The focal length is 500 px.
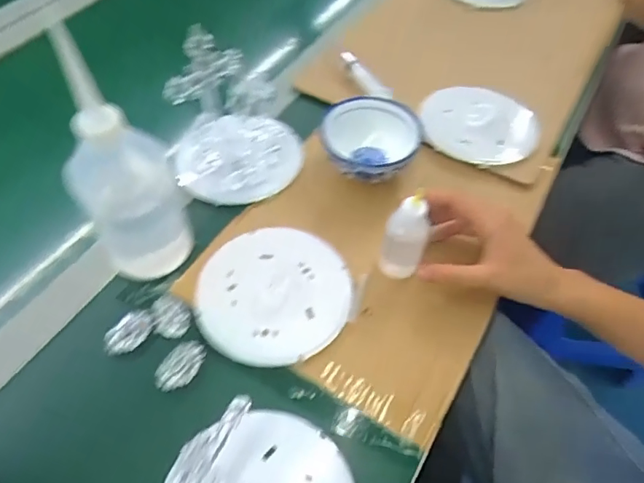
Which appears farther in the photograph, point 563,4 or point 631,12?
point 563,4

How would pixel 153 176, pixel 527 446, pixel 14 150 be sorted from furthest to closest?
pixel 14 150
pixel 527 446
pixel 153 176

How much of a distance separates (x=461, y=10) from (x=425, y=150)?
0.401 metres

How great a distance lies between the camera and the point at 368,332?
41.7cm

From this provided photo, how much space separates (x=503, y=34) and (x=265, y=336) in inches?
24.80

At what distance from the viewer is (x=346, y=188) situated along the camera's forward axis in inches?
19.57

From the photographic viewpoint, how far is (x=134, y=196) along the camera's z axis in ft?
1.283

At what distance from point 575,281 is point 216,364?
298 mm

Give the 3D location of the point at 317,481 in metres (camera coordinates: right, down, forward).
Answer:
(-0.003, 0.167, 0.348)

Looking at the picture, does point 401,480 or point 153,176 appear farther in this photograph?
point 153,176

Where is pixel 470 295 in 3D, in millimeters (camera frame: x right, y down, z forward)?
(131, 48, 439)

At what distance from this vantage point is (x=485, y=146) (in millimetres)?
539

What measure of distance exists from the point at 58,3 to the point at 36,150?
2.326ft

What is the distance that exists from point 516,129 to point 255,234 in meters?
0.289

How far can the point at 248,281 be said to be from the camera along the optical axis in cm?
43.4

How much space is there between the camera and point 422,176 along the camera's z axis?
1.677 ft

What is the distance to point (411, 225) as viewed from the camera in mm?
395

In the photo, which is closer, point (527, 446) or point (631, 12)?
point (527, 446)

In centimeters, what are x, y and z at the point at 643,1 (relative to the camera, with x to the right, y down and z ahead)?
(37.2, -27.8, 58.0)

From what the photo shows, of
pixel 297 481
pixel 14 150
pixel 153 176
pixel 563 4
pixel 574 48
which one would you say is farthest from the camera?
pixel 574 48

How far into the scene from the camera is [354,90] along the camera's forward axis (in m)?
0.677

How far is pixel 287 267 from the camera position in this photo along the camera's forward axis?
0.446 m

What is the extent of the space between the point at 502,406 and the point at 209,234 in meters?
0.348
